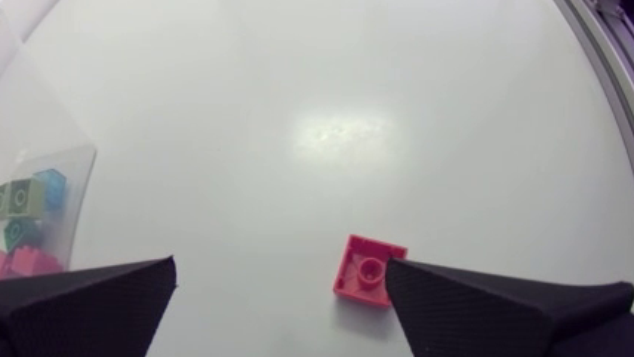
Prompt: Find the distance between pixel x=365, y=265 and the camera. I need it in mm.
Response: About 168 millimeters from the camera.

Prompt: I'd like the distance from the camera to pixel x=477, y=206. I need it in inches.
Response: About 7.7 inches from the camera.

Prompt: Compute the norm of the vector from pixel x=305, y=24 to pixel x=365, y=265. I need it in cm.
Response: Straight line: 23.0 centimeters.

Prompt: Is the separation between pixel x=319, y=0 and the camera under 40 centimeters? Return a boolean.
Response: true

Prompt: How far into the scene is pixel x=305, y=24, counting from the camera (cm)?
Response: That's 29.4 centimeters.

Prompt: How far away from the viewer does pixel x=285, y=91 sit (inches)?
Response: Close to 10.1 inches.

